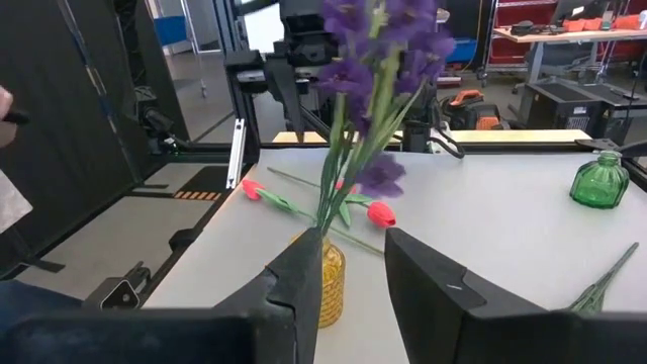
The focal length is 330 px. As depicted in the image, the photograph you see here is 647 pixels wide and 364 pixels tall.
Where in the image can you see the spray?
(376, 61)

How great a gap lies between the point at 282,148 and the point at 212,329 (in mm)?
742

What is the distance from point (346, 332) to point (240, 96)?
504 mm

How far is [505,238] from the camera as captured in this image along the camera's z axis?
0.462 m

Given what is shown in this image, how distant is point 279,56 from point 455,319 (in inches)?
12.52

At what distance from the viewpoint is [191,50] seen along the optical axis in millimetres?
3965

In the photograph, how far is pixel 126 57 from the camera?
0.639 metres

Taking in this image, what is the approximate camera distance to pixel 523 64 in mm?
3677

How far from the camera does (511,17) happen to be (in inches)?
134.98

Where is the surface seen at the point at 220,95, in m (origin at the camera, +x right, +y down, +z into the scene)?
(-1.316, -1.113, 4.114)

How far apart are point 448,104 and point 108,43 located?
226.2 centimetres

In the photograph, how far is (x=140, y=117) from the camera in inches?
27.40

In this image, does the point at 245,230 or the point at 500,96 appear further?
the point at 500,96

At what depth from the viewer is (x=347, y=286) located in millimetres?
413

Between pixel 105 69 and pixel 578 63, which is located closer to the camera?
pixel 105 69

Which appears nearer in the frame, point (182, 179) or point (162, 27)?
point (182, 179)

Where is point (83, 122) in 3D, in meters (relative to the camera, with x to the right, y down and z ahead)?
(-1.538, -0.387, 2.056)

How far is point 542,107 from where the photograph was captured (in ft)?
6.700
